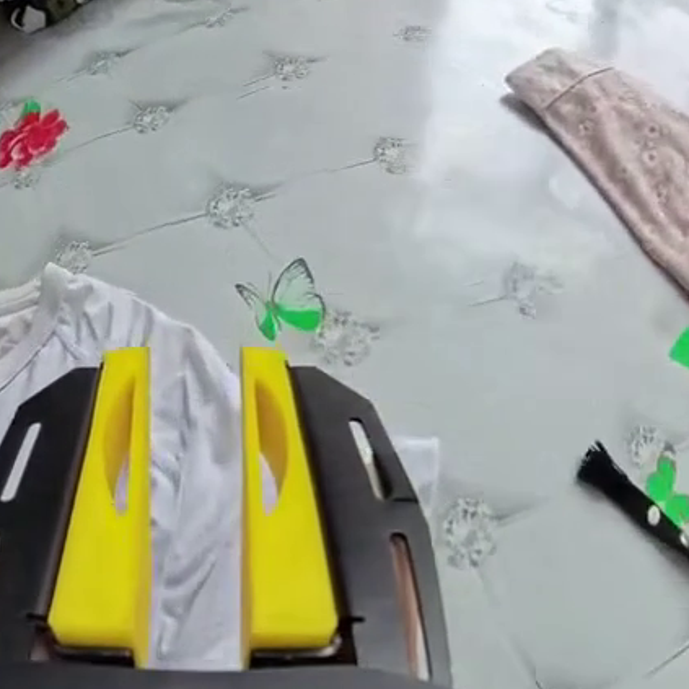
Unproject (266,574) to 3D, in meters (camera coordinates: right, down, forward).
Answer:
(-0.010, 0.035, 0.064)

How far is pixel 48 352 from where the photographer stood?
0.234 meters

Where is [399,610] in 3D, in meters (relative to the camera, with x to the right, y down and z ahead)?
(0.011, 0.040, 0.065)

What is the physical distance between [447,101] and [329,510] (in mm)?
318

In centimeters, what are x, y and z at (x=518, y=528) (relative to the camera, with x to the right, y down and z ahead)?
(9.2, 8.7, 21.8)

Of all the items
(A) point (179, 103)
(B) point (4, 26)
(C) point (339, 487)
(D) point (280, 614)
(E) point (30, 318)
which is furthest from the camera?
(B) point (4, 26)

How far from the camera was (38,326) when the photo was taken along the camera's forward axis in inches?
9.43

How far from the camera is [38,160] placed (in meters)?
0.297

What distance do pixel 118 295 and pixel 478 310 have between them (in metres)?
0.207

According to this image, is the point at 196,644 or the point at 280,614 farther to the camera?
the point at 196,644

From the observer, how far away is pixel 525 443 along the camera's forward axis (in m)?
0.233

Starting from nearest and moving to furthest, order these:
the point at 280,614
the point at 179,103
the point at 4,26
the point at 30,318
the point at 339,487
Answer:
the point at 280,614
the point at 339,487
the point at 30,318
the point at 179,103
the point at 4,26

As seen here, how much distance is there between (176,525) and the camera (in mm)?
205

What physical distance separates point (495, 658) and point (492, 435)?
11.0 cm

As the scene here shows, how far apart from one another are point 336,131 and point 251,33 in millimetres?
146

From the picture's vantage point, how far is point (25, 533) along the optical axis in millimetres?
57

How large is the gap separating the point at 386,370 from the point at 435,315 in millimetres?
42

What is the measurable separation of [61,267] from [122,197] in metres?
0.068

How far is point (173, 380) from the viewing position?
23.1 centimetres

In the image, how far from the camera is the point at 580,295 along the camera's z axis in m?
0.263

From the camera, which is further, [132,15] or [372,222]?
[132,15]

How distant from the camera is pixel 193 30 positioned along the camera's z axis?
0.349 metres

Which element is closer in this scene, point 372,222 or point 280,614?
point 280,614
